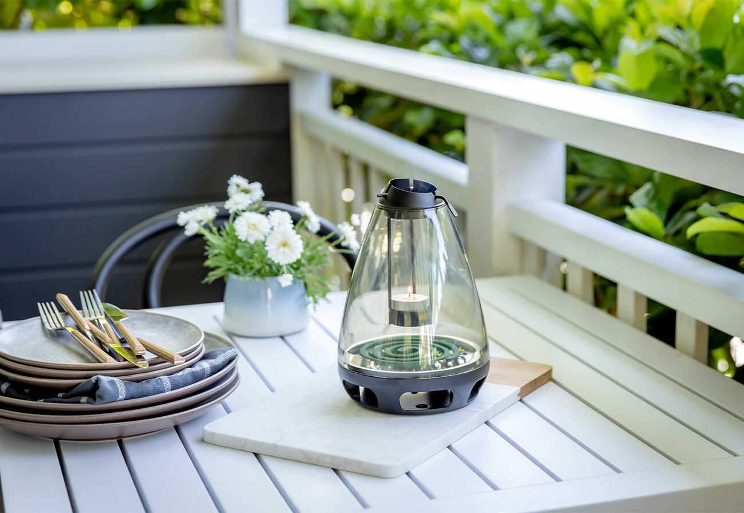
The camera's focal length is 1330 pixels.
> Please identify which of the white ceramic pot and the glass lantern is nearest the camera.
The glass lantern is closest.
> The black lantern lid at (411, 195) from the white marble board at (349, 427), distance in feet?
About 0.8 feet, straight-line.
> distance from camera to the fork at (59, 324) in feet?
Approximately 4.9 feet.
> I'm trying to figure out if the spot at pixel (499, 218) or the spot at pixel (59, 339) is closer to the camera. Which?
Pretty sure it's the spot at pixel (59, 339).
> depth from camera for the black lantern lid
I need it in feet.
It's roughly 4.4 feet from the lens.
